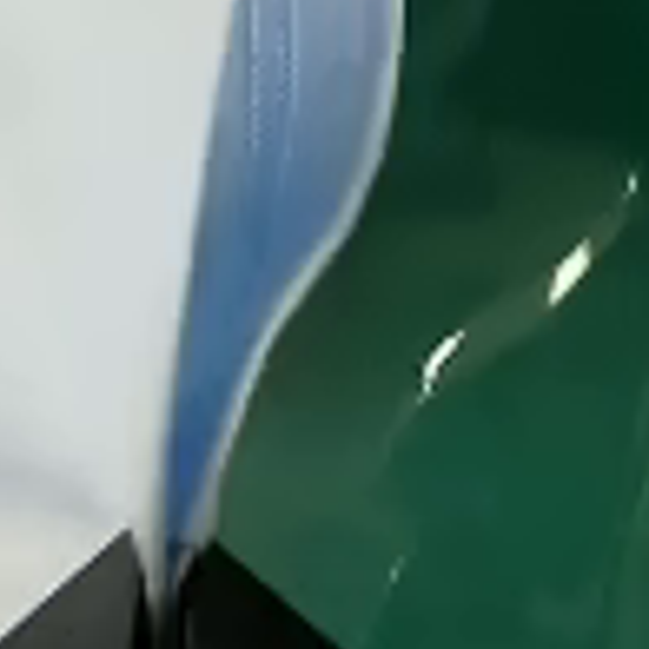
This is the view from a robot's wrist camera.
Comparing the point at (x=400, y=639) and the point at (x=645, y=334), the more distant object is the point at (x=400, y=639).
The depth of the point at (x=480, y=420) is 259mm.
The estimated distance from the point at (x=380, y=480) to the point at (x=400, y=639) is 36mm.
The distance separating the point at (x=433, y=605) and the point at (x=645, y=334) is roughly 66mm.
